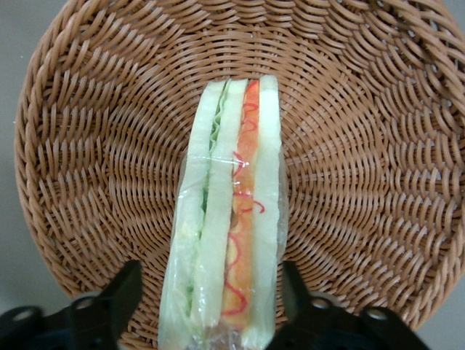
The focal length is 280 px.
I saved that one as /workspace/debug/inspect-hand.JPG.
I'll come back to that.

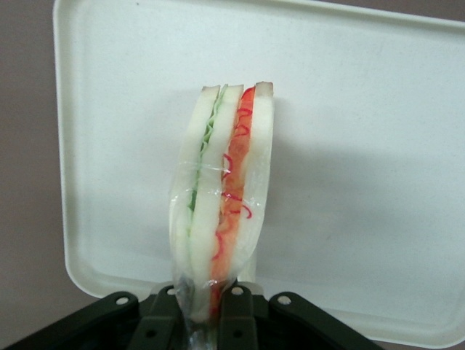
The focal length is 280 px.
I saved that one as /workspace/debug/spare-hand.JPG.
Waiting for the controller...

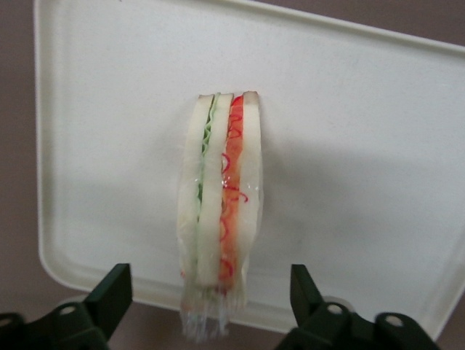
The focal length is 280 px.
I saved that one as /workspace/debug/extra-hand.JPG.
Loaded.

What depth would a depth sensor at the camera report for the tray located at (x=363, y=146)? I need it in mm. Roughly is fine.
around 220 mm
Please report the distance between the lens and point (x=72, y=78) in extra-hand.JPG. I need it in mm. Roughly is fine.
around 220 mm
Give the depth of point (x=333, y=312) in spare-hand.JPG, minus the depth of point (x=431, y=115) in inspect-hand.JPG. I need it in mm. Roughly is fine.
104 mm
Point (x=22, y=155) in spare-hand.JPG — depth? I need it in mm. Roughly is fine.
around 242 mm
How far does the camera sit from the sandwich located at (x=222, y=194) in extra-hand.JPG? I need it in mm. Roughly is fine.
around 158 mm
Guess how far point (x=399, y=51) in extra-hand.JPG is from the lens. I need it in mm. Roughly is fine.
around 198 mm
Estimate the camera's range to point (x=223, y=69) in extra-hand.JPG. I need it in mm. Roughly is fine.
around 210 mm
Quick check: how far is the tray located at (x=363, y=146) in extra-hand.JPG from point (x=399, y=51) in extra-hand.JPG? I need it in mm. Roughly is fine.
around 70 mm
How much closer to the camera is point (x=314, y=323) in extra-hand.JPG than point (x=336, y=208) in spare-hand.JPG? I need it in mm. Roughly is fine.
139 mm
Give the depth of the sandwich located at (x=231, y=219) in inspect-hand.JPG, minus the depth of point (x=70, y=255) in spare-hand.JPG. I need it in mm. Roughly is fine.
-129 mm
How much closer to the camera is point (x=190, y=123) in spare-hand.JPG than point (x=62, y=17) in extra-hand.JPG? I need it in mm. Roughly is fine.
46 mm
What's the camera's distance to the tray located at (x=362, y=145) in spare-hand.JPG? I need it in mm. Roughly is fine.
around 220 mm
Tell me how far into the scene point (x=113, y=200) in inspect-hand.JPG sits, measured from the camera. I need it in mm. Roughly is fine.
around 228 mm
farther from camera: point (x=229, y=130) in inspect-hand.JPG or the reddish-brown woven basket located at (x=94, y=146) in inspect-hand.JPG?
the reddish-brown woven basket located at (x=94, y=146) in inspect-hand.JPG
